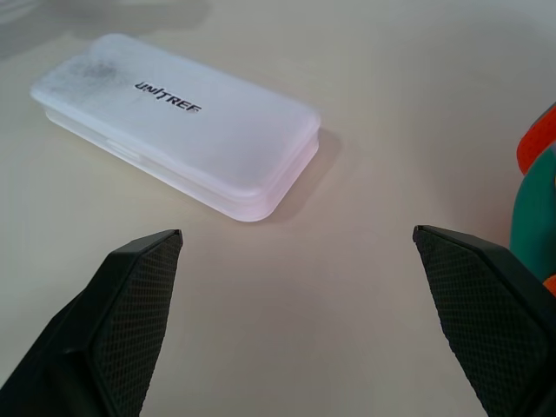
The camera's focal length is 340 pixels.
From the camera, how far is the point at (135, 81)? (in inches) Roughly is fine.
Approximately 8 inches.
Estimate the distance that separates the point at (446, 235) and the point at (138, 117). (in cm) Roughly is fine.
That's roughly 16 centimeters.
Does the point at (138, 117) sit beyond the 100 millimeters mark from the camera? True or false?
True.
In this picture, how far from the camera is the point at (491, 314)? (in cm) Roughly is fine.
Somewhere near 7 centimeters.
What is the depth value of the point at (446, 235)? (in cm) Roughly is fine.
I'd estimate 8 centimeters.
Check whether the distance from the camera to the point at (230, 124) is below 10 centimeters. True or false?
False.
